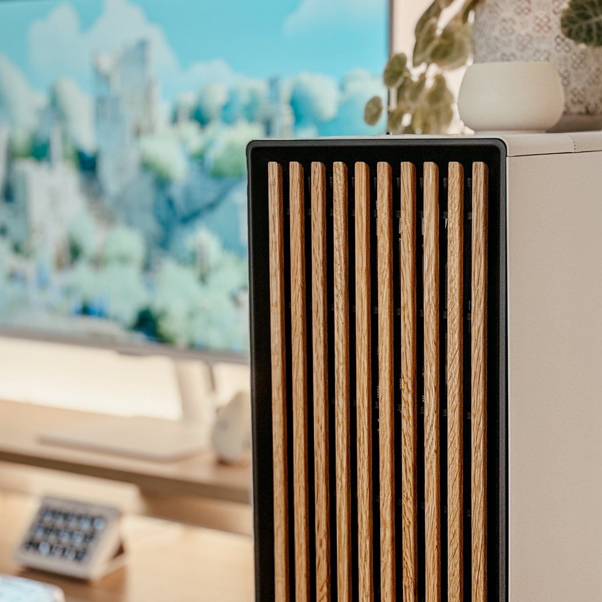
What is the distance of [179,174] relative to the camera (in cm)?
139

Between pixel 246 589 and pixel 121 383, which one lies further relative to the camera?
pixel 121 383

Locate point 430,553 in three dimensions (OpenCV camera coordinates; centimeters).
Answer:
(9, 18, 73)

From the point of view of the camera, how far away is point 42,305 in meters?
1.56

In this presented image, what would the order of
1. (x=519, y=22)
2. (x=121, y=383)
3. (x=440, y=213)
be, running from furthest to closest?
(x=121, y=383) → (x=519, y=22) → (x=440, y=213)

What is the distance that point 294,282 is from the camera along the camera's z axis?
0.76 m

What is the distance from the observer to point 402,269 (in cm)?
71

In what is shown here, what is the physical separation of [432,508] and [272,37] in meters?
0.76

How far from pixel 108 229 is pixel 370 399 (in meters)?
0.82

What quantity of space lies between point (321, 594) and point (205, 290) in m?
0.66

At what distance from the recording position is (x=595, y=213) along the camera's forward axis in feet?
2.61

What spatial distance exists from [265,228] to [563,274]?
23cm

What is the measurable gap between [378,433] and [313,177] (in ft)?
0.64

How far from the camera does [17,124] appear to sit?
154 cm

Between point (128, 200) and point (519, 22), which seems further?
point (128, 200)

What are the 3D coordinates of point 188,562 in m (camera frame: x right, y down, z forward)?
(-0.15, 0.35, 1.39)

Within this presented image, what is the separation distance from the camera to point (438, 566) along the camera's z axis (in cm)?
73

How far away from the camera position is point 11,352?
77.7 inches

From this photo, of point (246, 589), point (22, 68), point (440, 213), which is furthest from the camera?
point (22, 68)

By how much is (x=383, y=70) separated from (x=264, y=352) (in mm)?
517

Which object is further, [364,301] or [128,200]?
[128,200]

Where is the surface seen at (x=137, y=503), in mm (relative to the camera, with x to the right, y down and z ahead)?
(-235, 292, 1473)

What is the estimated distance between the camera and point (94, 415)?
1.62 m
